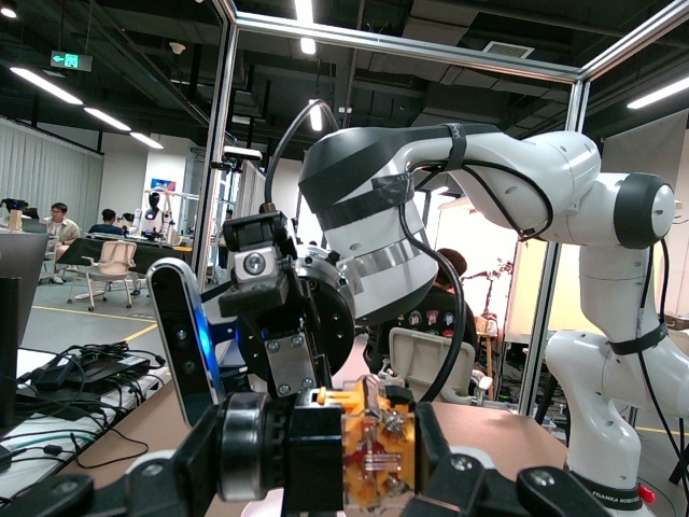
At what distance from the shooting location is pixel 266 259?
0.255 m

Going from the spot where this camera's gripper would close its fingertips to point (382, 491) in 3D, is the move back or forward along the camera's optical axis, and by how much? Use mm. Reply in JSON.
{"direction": "back", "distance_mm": 30}

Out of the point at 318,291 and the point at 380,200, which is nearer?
the point at 318,291

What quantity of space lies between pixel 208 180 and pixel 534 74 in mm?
1122

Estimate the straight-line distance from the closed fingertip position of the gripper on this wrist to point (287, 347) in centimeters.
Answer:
13.3

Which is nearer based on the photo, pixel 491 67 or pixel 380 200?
pixel 380 200

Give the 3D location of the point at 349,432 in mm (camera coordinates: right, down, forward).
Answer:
(1, 56, 137)

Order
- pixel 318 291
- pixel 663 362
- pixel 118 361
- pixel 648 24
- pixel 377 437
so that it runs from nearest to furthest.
pixel 377 437, pixel 318 291, pixel 663 362, pixel 648 24, pixel 118 361

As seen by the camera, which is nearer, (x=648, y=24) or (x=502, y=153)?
(x=502, y=153)

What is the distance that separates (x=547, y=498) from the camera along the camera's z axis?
0.095 meters

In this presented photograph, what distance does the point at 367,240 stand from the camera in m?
0.381

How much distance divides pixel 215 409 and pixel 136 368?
1.268 metres

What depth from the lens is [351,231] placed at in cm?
38.1

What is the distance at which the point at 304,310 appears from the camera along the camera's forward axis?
0.299 m

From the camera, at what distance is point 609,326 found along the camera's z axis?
659mm

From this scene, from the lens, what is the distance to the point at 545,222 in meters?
0.505

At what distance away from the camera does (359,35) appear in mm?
1355

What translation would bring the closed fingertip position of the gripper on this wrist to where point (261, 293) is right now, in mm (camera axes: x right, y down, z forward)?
(-39, -45, 75)

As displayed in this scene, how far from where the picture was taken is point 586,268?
64.2cm

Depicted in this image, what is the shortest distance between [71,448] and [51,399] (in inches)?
8.33

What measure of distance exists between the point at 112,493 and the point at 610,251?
0.647 metres

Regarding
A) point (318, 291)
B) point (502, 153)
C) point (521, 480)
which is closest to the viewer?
point (521, 480)

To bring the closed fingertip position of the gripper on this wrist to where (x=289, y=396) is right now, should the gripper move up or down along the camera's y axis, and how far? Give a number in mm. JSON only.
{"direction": "down", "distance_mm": 29}

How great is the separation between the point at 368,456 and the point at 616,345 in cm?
69.4

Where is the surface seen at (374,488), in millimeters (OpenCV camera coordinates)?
(9, 73, 134)

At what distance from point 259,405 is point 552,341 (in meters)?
0.836

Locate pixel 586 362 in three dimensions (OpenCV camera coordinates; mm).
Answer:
(441, 183, 766)
